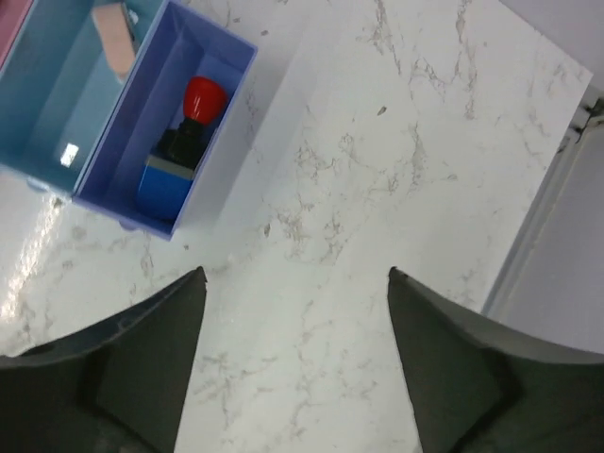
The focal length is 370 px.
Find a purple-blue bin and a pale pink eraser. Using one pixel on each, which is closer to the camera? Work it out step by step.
Purple-blue bin: at (187, 46), depth ≈ 33.5 cm
Pale pink eraser: at (108, 16), depth ≈ 29.2 cm
Depths: 29.2 < 33.5
Closer to the camera: pale pink eraser
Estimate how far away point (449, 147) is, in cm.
41.3
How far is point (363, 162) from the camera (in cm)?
39.2
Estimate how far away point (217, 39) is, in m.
0.301
